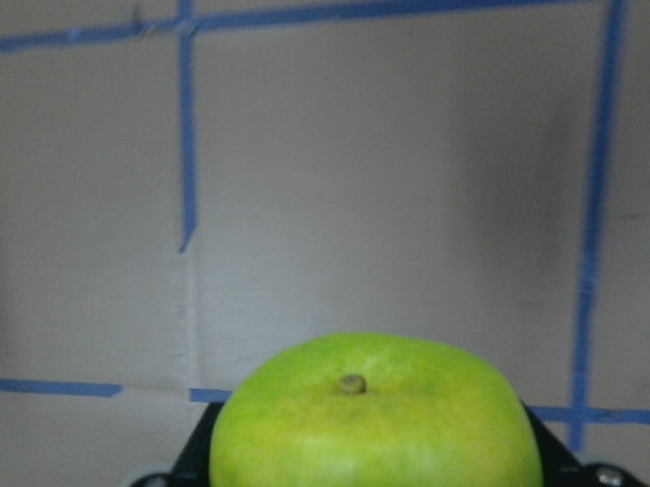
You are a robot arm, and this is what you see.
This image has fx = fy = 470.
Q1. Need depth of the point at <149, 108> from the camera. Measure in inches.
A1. 11.9 in.

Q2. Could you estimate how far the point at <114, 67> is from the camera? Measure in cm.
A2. 30.2 cm.

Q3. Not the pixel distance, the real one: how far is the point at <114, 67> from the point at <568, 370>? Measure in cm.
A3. 33.8 cm.

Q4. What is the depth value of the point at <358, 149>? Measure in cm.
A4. 28.3 cm.

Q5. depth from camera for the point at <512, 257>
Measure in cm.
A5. 27.7 cm.

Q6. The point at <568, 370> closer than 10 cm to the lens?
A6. Nope.

